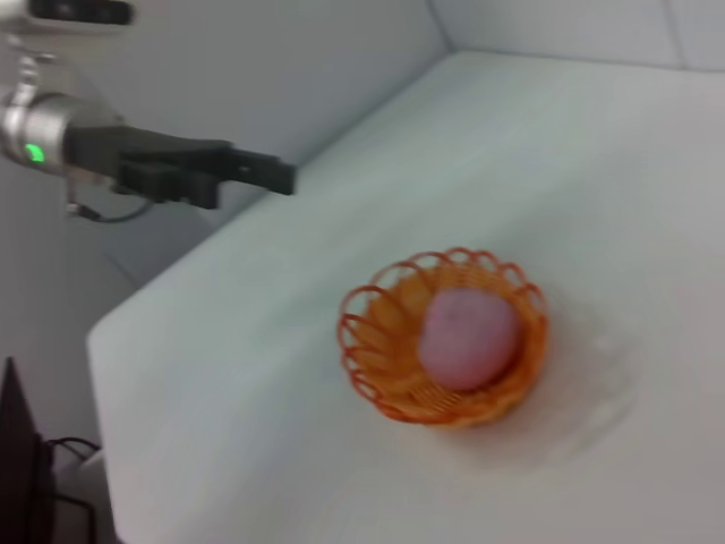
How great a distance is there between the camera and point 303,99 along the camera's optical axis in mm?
952

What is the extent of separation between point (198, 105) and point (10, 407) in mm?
492

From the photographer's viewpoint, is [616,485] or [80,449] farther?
[80,449]

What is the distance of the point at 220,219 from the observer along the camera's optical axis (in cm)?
96.7

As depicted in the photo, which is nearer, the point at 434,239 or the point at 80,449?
the point at 434,239

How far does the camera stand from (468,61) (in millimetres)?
968

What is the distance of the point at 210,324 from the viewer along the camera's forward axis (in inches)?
30.91

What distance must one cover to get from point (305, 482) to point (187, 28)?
57.6 cm

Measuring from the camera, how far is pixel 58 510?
1.02 meters

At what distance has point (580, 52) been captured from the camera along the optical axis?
2.561 ft

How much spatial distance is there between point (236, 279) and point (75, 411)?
67.9 cm

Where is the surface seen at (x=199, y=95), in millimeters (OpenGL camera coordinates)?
(-216, 226, -875)

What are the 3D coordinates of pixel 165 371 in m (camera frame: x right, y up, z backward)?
(-0.225, -0.107, -0.759)

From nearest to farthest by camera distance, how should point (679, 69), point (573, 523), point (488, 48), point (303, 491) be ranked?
point (573, 523), point (303, 491), point (679, 69), point (488, 48)

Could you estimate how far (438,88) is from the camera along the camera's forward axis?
0.95 metres

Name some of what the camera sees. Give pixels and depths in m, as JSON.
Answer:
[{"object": "peach", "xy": [467, 338], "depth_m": 0.466}, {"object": "basket", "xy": [375, 351], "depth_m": 0.543}]

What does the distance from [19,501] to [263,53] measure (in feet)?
2.23

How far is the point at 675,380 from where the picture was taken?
1.414 ft
